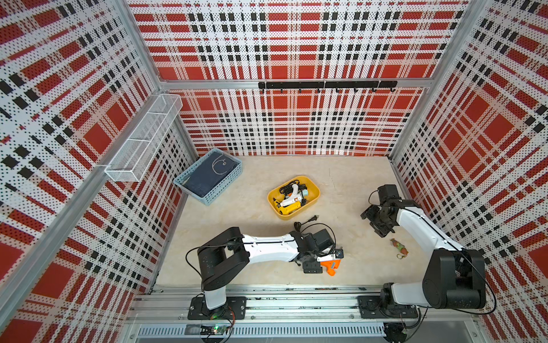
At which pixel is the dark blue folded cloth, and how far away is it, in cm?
(217, 165), 109.3 cm
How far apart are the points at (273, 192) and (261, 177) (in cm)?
18.6
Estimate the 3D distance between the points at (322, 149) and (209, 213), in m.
0.738
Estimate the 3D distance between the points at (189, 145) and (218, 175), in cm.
28.1
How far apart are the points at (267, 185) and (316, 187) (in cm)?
25.7
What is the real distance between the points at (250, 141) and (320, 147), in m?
0.417
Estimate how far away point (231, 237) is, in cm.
49.8
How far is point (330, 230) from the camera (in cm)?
71.0
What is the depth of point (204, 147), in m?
1.233
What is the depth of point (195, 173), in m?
1.091
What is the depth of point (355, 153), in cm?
127.4
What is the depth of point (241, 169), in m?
1.143
